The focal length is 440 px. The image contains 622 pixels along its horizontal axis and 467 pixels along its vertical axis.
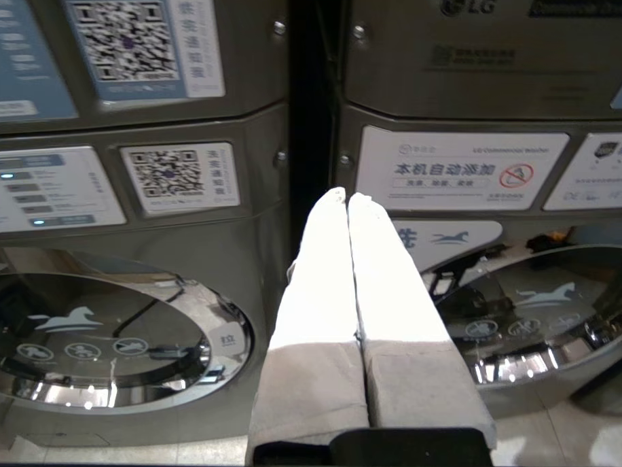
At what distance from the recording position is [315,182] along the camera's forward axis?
0.536 metres

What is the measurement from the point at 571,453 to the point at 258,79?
1.272 metres

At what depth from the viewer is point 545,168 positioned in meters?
0.446

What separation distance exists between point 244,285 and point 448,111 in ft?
1.136

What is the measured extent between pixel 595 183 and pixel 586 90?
133 millimetres

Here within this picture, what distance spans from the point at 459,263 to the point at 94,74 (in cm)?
46.5

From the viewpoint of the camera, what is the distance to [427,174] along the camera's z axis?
0.448 metres

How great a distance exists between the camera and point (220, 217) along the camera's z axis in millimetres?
484

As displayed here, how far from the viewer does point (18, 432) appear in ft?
3.279

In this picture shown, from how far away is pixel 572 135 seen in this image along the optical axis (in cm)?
41.6

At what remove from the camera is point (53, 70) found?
1.069ft

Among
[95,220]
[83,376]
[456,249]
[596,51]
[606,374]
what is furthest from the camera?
[606,374]

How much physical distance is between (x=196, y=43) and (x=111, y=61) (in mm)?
65

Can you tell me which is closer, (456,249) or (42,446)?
(456,249)

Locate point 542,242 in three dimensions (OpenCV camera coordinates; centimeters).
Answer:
(29.4, 1.1, 56.9)

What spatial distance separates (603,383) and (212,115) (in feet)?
3.868

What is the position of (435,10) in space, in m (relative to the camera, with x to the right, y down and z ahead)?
(0.089, -0.159, 0.319)

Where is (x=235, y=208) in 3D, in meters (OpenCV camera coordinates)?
(-0.081, -0.027, 0.479)

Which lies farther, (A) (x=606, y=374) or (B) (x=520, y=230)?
(A) (x=606, y=374)

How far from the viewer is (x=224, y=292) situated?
60.9cm

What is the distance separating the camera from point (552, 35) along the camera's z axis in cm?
33.5

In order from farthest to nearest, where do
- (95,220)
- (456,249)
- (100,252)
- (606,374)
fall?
(606,374)
(456,249)
(100,252)
(95,220)

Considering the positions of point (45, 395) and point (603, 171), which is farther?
point (45, 395)
